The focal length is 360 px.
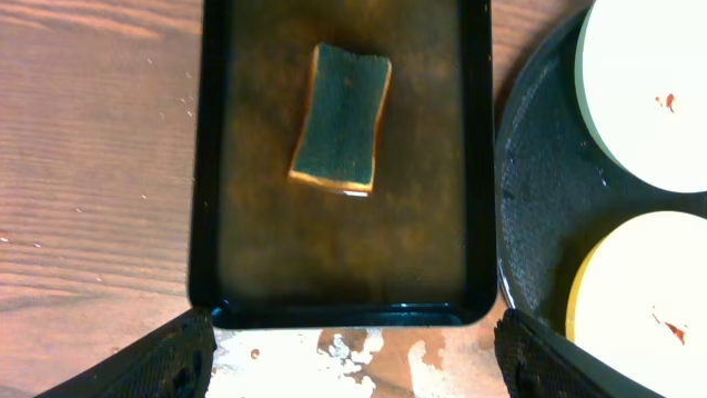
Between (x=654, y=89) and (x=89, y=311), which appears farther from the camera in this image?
(x=654, y=89)

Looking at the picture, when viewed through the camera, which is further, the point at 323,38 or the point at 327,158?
the point at 323,38

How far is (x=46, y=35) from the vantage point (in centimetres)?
24.8

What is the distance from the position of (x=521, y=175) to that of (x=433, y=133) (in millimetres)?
73

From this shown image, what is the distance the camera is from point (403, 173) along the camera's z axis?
10.22 inches

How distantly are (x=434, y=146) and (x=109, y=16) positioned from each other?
24.9 centimetres

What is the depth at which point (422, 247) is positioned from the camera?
0.26 metres

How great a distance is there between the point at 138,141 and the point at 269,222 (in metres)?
0.11

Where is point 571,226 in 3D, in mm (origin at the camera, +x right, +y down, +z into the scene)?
(164, 21, 269)

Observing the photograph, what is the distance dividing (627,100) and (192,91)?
318mm

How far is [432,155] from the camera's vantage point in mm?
263

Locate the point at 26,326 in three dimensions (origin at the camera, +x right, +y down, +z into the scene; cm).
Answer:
(-21.0, 8.2, 23.0)

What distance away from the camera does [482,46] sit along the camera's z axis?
0.809ft

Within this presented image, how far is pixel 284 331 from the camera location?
0.24 m

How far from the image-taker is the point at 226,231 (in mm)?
244

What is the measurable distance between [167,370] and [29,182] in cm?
24.5

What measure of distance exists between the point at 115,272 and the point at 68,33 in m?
0.17

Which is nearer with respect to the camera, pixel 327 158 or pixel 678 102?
pixel 327 158

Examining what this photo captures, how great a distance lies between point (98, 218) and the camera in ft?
0.79

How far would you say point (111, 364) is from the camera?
64 millimetres

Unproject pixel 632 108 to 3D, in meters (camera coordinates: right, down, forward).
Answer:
(0.209, -0.068, 0.266)
